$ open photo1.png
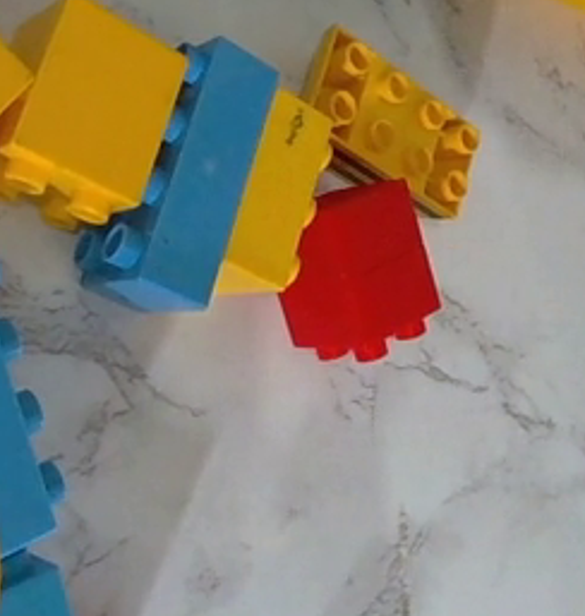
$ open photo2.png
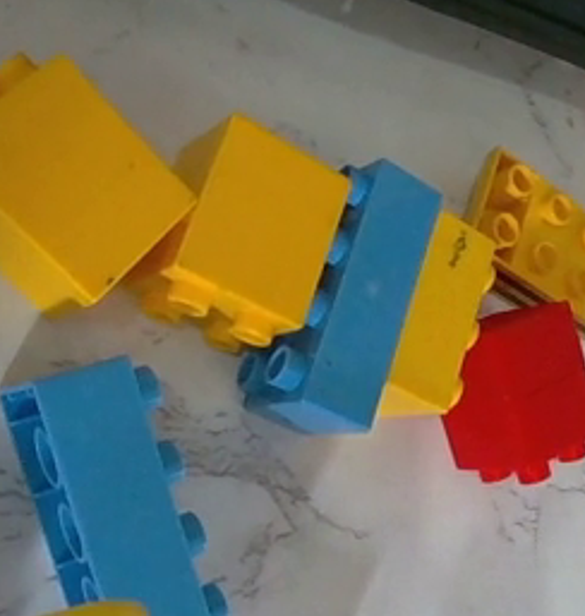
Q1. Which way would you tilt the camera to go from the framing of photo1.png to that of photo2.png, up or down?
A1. Up

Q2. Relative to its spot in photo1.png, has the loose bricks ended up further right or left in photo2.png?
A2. Right

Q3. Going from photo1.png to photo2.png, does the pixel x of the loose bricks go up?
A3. Yes

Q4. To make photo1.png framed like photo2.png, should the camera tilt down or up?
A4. Up

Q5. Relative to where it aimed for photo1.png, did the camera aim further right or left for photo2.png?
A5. Left

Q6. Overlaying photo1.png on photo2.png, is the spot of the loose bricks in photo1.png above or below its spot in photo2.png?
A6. Above

